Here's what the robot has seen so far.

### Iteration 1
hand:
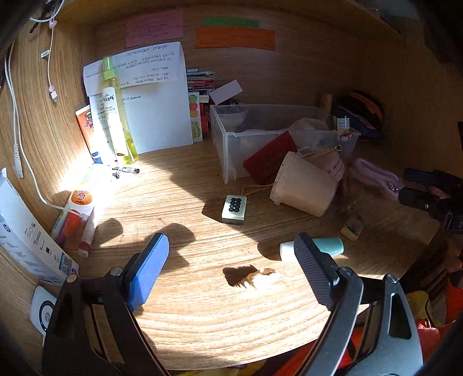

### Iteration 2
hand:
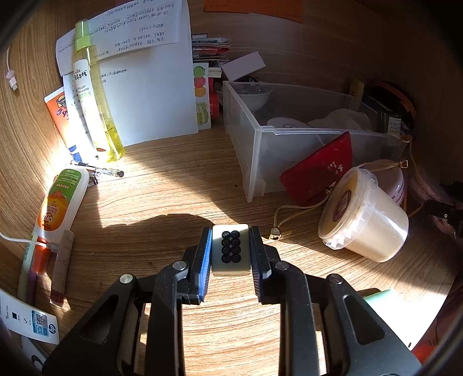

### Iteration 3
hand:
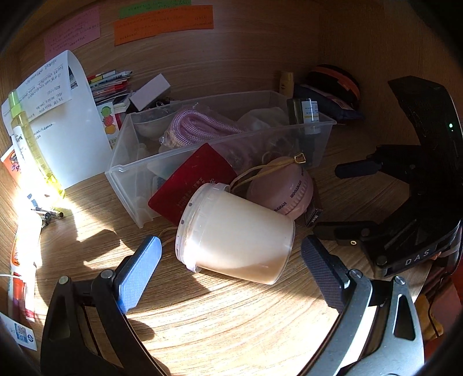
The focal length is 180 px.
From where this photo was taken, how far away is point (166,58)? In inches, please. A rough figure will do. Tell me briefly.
Roughly 11 in.
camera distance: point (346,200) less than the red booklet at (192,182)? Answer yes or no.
no
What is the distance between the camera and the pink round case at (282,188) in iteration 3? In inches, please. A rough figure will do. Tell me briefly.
Depth: 5 in.
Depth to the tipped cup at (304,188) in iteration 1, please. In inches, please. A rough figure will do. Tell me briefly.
About 7 in.
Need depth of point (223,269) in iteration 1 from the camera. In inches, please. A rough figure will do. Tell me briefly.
Approximately 6 in.
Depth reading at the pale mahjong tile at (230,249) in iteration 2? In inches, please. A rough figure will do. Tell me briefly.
4 in.
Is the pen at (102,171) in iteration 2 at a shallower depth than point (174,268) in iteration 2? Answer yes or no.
no
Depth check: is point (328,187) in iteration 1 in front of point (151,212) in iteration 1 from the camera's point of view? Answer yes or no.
yes
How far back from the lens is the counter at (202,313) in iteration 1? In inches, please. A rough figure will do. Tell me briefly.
Roughly 5 in.
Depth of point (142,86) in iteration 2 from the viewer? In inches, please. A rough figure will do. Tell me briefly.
8 in or so.
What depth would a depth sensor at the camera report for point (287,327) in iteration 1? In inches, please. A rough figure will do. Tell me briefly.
The camera is 4 in from point (287,327) in iteration 1.
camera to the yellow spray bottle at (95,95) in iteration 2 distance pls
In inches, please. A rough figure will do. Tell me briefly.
The depth is 6 in.
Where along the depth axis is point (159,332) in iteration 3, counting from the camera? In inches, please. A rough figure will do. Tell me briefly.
About 4 in from the camera.
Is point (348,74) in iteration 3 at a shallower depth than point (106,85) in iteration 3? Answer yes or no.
no
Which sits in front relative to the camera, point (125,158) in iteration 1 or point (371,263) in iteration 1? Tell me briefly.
Pretty sure it's point (371,263) in iteration 1.
